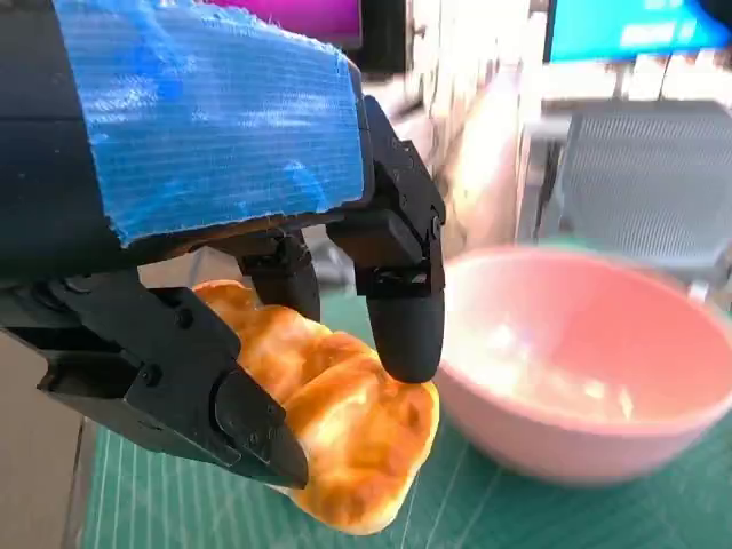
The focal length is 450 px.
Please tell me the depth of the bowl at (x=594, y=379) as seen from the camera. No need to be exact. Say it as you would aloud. Three hundred forty-six millimetres
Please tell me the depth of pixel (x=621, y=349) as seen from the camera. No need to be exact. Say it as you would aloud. Three hundred thirty-six millimetres
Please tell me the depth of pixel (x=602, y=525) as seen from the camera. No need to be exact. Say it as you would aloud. Two hundred sixty-five millimetres
